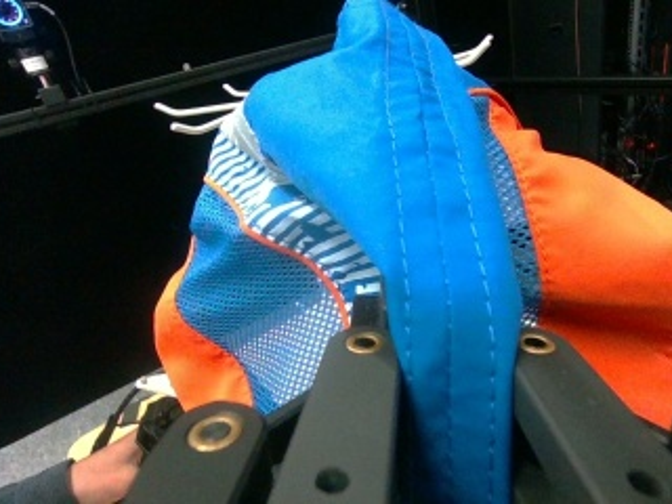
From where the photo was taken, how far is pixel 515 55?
5.437 feet

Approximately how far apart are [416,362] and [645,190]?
2.215 meters

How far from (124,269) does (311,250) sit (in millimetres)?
1344

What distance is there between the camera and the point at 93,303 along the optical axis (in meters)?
1.329

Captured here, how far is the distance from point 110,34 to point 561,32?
136.3cm

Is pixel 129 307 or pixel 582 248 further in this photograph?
pixel 129 307

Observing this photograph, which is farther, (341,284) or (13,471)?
(13,471)

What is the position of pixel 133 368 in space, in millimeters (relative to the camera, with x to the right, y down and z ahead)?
(-621, 360, 1464)

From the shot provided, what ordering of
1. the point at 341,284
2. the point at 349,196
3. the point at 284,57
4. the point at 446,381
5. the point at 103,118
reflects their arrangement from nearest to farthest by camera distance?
the point at 446,381 → the point at 349,196 → the point at 341,284 → the point at 103,118 → the point at 284,57

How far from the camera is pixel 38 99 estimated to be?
1.077 meters

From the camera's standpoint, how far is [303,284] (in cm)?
12.9

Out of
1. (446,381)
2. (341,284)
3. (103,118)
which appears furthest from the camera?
(103,118)

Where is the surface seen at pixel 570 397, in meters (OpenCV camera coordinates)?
(0.033, 0.020, 0.061)

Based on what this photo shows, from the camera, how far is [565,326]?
10.8cm

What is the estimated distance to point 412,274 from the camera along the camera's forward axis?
0.246 ft

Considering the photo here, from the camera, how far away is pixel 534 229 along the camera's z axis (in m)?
0.106

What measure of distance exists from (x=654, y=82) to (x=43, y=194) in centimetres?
143.5

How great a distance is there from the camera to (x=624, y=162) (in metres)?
1.790

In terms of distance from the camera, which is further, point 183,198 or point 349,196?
point 183,198

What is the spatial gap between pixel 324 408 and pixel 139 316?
147.3cm

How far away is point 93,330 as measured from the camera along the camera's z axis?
4.460 ft

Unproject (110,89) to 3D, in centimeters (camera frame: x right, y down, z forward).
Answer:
(-54.5, -39.6, 115.5)
